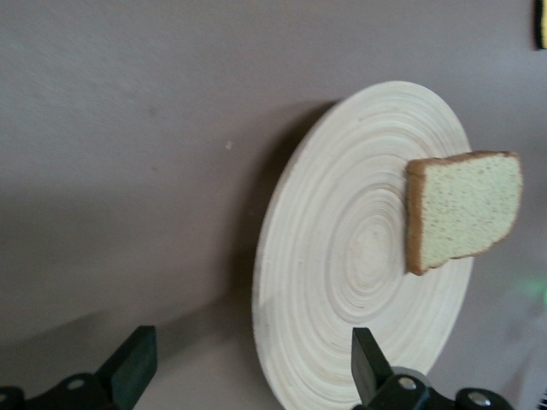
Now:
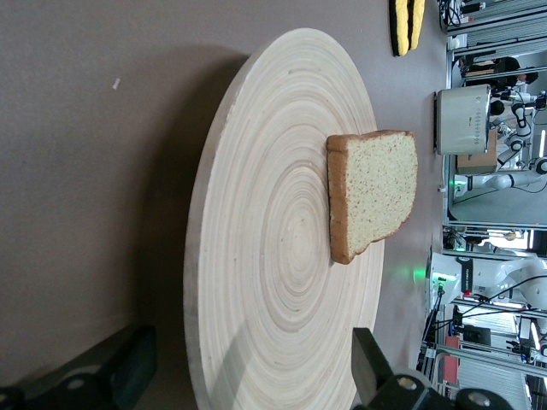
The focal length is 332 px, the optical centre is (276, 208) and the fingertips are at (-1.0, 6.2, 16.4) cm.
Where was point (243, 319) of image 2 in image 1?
[304, 306]
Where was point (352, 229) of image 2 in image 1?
[427, 245]
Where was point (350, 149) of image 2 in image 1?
[429, 173]
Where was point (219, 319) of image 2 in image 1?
[280, 303]
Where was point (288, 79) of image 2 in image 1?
[362, 123]
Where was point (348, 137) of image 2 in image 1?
[426, 163]
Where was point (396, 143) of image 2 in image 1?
[490, 166]
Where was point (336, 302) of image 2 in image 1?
[407, 307]
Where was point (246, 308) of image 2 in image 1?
[308, 298]
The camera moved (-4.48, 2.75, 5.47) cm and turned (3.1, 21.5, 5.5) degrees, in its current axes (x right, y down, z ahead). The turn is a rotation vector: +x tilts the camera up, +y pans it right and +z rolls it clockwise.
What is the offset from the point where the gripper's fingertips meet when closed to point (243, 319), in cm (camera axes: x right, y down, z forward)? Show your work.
Match in image 1: (304, 306)
Lens distortion: small
Without the rotation = (304, 306) rotated by (-3.1, -21.5, -5.5) degrees = (187, 333)
Disparity in x = 187 - 243 = -56 px
Pixels from centre = 187 - 276 = -89 px
Depth = (focal length × move right - pixels from centre × move ahead) / disparity = (332 × (-4.48) - (-89) × 5.47) / (-56) = (-1487.36 - (-486.83)) / (-56) = -1000.53 / (-56) = 17.9 cm
Right of the camera = (x - centre x) × depth / focal length = (243 - 276) × 17.9 / 332 = -1.8 cm
Down from the camera = (y - centre y) × depth / focal length = (319 - 208) × 17.9 / 332 = 6.0 cm
From the fingertips = (right, down, depth) - fingertips = (-1.8, 6.0, 17.9) - (-1.0, 6.2, 16.4) = (-0.8, -0.2, 1.5) cm
Between the fingers? maybe
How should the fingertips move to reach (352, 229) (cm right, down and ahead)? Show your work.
Match in image 1: (427, 245)
Lens distortion: small
Without the rotation = (427, 245) rotated by (-3.1, -21.5, -5.5) degrees = (297, 252)
Disparity in x = 297 - 352 = -55 px
Pixels from centre = 297 - 276 = 21 px
Depth = (focal length × move right - pixels from centre × move ahead) / disparity = (332 × (-4.48) - 21 × 5.47) / (-55) = (-1487.36 - 114.87) / (-55) = -1602.23 / (-55) = 29.1 cm
Right of the camera = (x - centre x) × depth / focal length = (352 - 276) × 29.1 / 332 = 6.7 cm
Down from the camera = (y - centre y) × depth / focal length = (229 - 208) × 29.1 / 332 = 1.8 cm
From the fingertips = (right, down, depth) - fingertips = (6.7, 1.8, 29.1) - (-1.0, 6.2, 16.4) = (7.7, -4.4, 12.7) cm
Between the fingers? no
